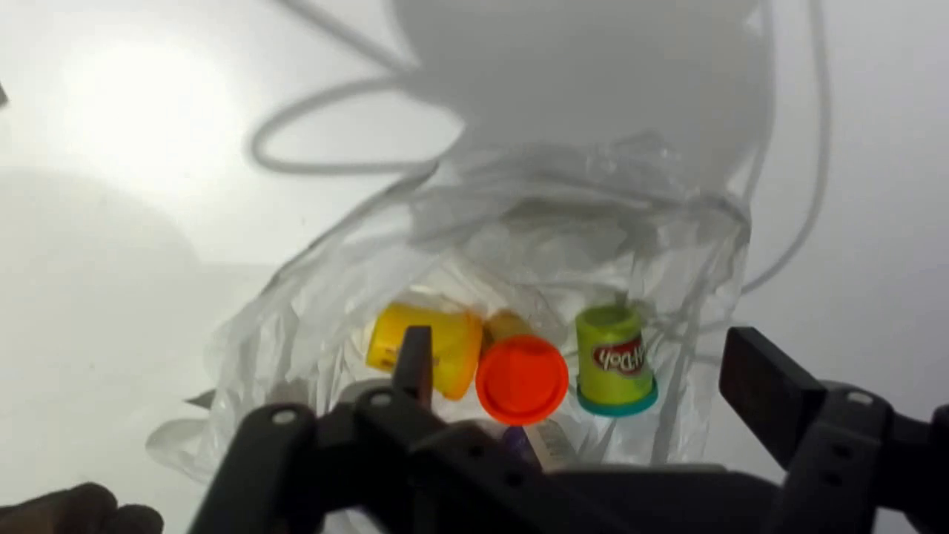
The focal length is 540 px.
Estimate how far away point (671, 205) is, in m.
0.277
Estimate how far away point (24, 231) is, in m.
0.263
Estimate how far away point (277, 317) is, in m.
0.262
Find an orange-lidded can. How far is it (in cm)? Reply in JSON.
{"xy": [523, 379], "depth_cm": 29.3}
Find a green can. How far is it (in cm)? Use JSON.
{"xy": [611, 364], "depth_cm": 31.9}
